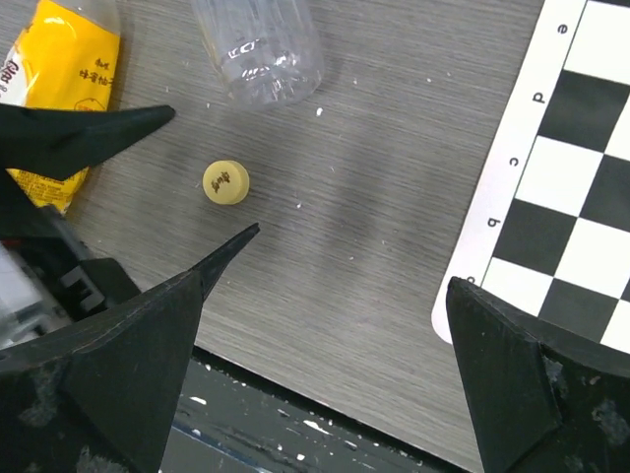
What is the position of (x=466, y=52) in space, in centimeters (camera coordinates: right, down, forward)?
(8.8, -10.7, 24.5)

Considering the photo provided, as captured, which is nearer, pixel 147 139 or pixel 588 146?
pixel 588 146

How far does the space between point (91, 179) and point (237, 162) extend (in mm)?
127

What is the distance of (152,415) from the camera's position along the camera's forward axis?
113mm

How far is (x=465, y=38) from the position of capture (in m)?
0.24

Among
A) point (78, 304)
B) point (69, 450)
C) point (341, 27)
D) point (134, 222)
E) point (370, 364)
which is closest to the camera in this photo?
point (69, 450)

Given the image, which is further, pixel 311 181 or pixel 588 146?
pixel 311 181

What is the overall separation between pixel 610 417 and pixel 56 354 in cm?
9.4

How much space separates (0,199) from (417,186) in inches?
8.31

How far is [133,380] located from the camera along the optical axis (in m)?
0.10

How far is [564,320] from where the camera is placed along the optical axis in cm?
24.5

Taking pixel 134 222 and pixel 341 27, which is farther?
pixel 134 222

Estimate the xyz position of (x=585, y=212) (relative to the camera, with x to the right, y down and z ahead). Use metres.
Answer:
(0.154, -0.014, 0.235)

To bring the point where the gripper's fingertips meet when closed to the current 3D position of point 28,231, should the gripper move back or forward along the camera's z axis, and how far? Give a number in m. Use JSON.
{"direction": "forward", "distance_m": 0.029}

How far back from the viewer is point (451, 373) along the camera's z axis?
271 mm

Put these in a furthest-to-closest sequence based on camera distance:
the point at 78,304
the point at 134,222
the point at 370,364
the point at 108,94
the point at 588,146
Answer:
the point at 134,222 > the point at 108,94 > the point at 370,364 > the point at 588,146 > the point at 78,304

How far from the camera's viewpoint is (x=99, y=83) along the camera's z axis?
299 millimetres

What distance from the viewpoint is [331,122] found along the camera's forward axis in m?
0.27

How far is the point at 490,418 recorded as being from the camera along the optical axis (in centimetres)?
10.7

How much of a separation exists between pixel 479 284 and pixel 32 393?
239 millimetres

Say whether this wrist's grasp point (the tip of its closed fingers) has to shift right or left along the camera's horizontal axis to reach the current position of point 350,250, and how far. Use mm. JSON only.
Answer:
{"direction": "right", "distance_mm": 22}

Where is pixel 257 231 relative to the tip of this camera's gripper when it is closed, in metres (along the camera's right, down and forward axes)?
(-0.038, -0.021, 0.120)

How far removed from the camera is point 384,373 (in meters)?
0.28

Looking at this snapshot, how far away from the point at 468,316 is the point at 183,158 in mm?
246

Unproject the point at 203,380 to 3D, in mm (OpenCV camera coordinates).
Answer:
(-85, 110, 328)

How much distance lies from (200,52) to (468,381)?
0.27 metres

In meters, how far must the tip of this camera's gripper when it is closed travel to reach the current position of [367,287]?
0.14
